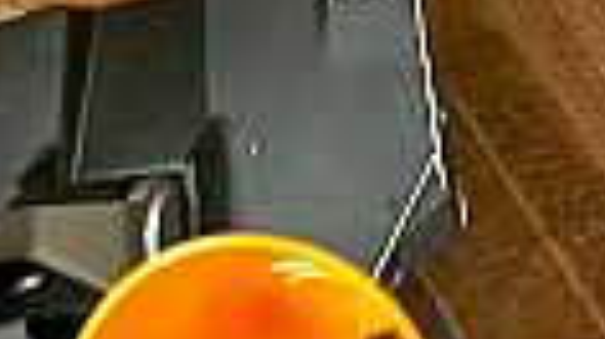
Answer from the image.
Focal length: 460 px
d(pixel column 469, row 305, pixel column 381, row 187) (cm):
33.2
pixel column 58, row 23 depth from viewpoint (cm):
57.5
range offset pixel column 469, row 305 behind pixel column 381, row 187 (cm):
23.0
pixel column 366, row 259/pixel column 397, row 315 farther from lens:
pixel column 366, row 259
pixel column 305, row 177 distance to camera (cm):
44.3
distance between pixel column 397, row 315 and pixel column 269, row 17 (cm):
39.0
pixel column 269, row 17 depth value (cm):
47.3
